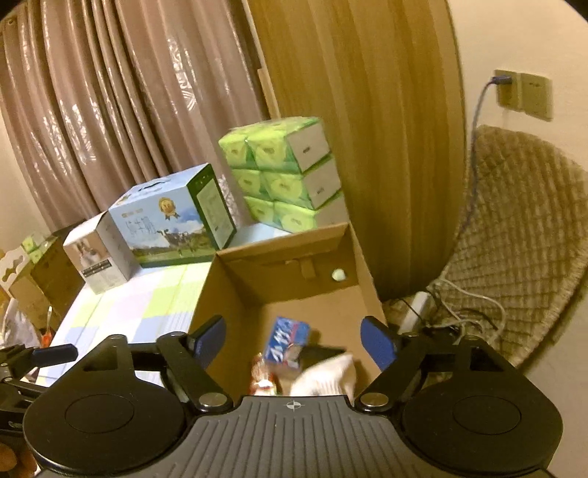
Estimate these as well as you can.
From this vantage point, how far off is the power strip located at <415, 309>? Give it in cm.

roughly 64.6 cm

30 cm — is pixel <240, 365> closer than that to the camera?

no

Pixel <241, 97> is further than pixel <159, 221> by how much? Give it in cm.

roughly 64.0 cm

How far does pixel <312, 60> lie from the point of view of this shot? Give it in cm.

roughly 49.6 cm

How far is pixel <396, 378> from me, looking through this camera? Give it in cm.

roughly 6.4 cm

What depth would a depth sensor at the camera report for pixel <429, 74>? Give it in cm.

roughly 51.7 cm

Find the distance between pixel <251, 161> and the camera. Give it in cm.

roughly 56.2 cm

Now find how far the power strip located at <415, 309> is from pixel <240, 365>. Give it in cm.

roughly 47.1 cm

